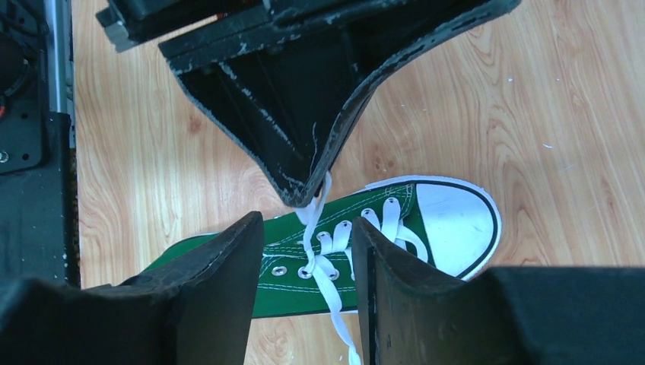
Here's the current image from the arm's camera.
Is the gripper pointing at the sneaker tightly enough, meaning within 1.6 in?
No.
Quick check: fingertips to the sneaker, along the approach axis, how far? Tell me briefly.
About 1.7 in along the axis.
